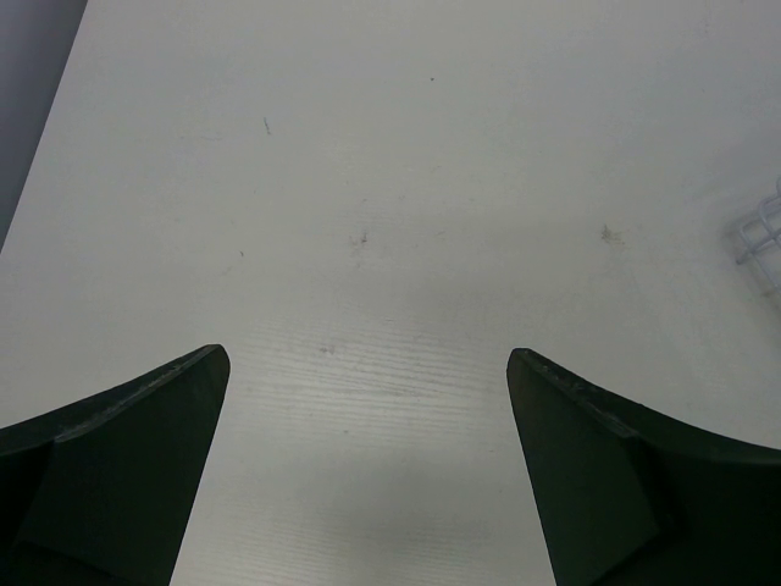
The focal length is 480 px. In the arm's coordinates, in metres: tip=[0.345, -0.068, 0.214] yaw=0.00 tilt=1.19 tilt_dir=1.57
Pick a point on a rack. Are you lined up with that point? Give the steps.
Rack: pixel (763, 238)
Where the gripper would land, going straight down: (376, 409)
Error right in the picture ≈ 0.298 m
Error up in the picture ≈ 0.130 m
Picture right, in the arm's axes = (cos(yaw), sin(yaw)) = (cos(0.00), sin(0.00)) = (1.000, 0.000)
Picture up, in the arm's axes = (-sin(yaw), cos(yaw)) = (0.000, 1.000)
Move = error right * picture right + error up * picture up = 0.298 * (1.000, 0.000) + 0.130 * (0.000, 1.000) = (0.298, 0.130) m
Target = tip + move = (0.345, -0.068) + (0.298, 0.130) = (0.643, 0.062) m
Length of the move = sqrt(0.298^2 + 0.130^2) = 0.325 m
Lined up (within 0.02 m)? 0.325 >= 0.02, so no
